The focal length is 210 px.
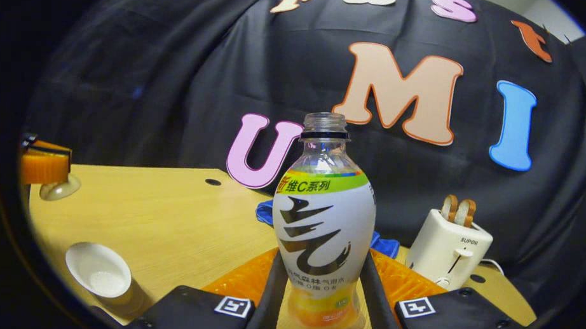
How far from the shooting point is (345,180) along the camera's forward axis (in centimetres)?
10.6

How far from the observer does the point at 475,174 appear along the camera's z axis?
419 mm

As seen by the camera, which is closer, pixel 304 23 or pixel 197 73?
pixel 304 23

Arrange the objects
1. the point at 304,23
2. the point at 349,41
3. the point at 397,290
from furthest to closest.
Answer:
the point at 304,23 > the point at 349,41 > the point at 397,290

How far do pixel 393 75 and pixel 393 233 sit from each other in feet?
1.828

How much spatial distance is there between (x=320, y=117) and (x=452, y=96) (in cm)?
57.7

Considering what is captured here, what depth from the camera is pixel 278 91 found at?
30.11 inches

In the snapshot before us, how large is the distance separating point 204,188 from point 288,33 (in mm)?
797

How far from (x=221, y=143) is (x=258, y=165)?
233mm

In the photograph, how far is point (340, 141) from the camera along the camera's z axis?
120 mm

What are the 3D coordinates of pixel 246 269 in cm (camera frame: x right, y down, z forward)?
(-3.2, 7.3, 10.9)

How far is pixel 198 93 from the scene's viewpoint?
0.836 meters

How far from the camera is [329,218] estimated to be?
0.100 metres

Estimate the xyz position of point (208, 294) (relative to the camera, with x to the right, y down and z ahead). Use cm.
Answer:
(-4.3, 6.7, 7.0)

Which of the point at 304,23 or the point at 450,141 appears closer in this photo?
the point at 450,141

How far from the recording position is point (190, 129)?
2.782 feet

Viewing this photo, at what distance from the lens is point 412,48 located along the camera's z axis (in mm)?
476

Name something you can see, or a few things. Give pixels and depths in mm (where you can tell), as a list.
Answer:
- water bottle [324, 228]
- pale yellow wood-grain table [173, 221]: 359 mm
- toaster [450, 247]: 252 mm
- open cup [99, 271]
